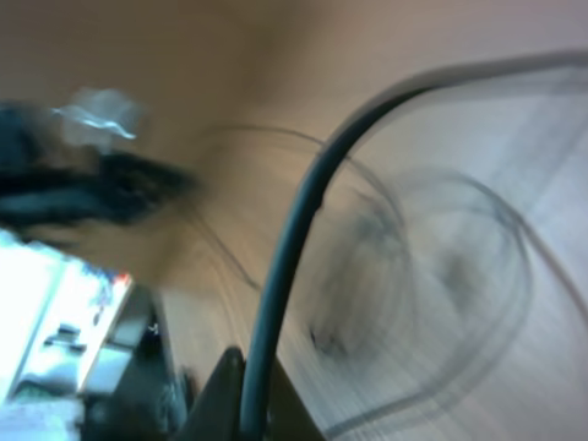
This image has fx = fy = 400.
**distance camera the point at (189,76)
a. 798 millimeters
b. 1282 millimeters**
a

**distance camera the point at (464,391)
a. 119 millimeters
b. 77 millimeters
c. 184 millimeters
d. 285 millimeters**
d

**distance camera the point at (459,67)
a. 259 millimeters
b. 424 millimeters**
b

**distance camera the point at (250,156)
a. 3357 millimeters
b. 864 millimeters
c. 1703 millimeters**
b

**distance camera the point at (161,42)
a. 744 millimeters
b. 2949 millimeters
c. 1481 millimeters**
a

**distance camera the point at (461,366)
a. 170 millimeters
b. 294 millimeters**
b

